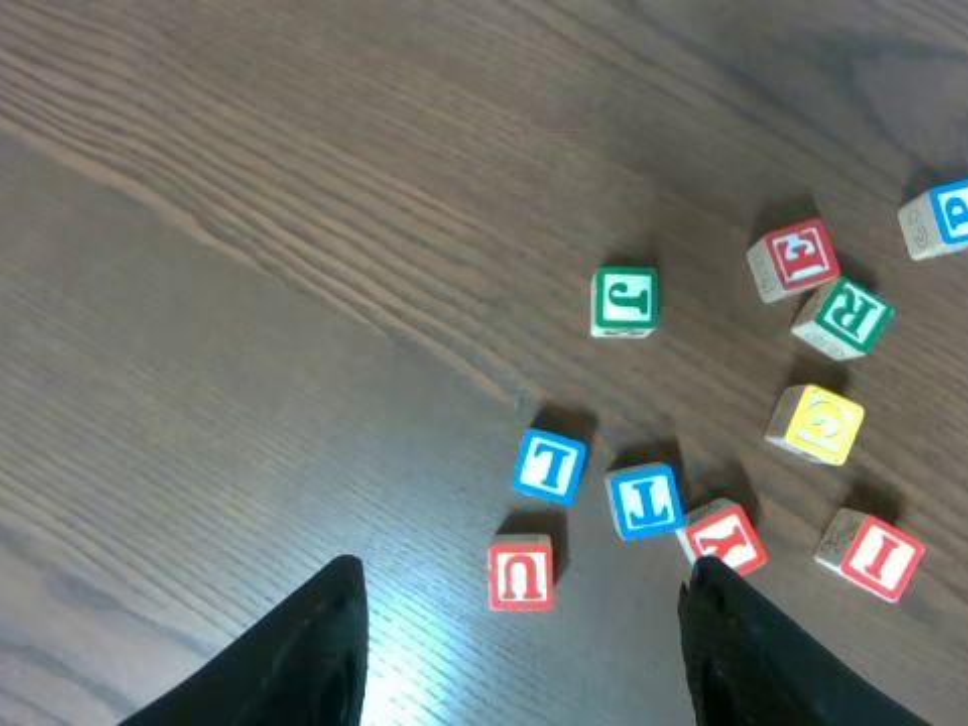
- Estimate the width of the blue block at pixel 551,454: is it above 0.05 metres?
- No.
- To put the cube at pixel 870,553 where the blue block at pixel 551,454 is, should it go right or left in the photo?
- Left.
